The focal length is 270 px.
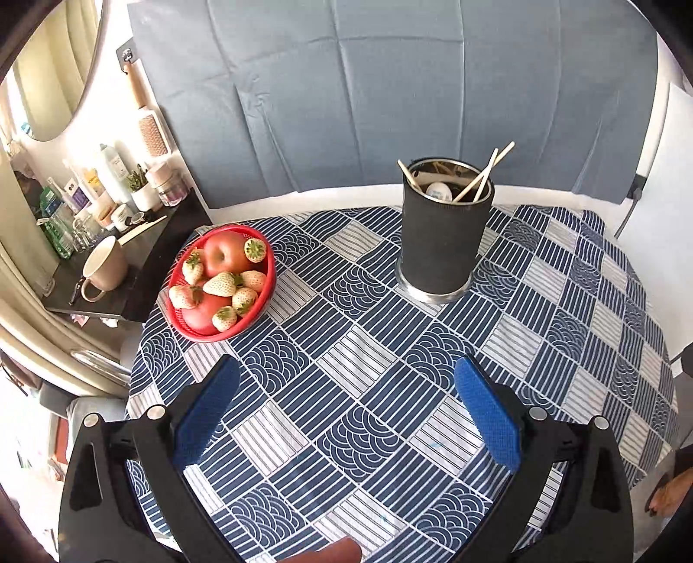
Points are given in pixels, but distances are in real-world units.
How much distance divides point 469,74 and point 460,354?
1.460 ft

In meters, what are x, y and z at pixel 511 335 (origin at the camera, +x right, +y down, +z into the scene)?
(0.224, 0.073, 0.305)

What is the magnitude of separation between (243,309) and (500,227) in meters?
0.447

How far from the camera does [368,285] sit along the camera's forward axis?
383 mm

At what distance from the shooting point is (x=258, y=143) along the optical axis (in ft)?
1.486

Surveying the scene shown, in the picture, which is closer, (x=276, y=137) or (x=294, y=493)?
(x=294, y=493)

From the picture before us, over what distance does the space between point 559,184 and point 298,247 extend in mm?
617

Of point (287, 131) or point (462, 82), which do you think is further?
point (287, 131)

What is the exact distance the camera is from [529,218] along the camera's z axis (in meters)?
0.428

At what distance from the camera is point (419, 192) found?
9.87 inches

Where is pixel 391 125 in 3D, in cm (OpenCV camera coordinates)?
(8.3, -28.0, 41.6)

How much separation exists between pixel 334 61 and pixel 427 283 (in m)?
0.380

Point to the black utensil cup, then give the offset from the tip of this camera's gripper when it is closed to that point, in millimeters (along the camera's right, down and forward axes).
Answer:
[442,234], offset (103, -86, 136)

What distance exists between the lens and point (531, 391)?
254 millimetres

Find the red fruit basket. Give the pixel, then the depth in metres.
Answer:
[260, 299], 0.306 metres

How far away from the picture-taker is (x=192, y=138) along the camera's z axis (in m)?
0.430

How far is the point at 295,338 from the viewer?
13.67 inches

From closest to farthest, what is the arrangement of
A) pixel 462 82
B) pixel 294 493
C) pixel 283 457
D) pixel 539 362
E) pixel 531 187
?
pixel 294 493, pixel 283 457, pixel 539 362, pixel 462 82, pixel 531 187

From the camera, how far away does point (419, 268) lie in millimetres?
327
